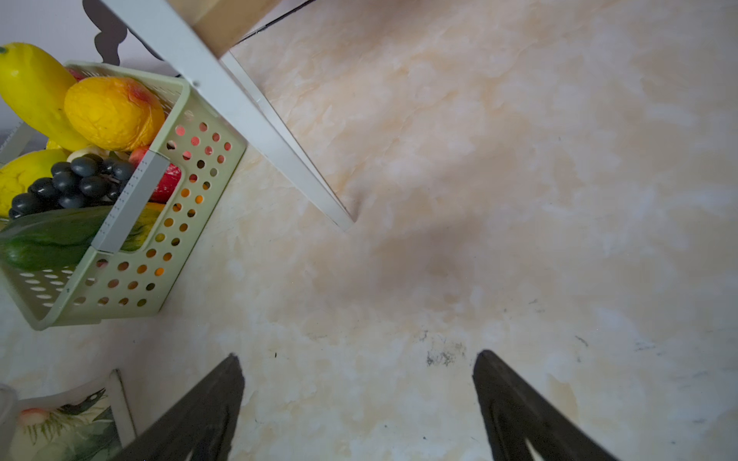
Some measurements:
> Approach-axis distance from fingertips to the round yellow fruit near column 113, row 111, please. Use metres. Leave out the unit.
0.20
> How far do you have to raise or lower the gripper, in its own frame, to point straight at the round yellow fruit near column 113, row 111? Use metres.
0.06 up
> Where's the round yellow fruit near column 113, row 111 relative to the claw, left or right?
left
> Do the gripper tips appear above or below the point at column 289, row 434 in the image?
above
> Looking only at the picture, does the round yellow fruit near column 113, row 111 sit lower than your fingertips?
no
